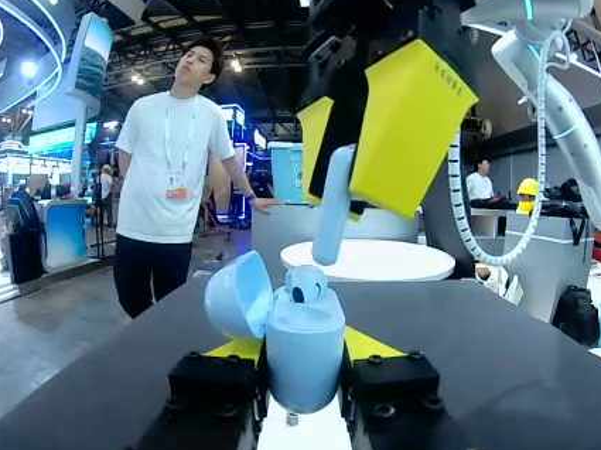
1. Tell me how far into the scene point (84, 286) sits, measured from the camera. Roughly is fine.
7 ft.
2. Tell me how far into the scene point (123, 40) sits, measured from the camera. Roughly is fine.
16 ft.
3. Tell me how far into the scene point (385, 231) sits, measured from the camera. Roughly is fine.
5 ft.
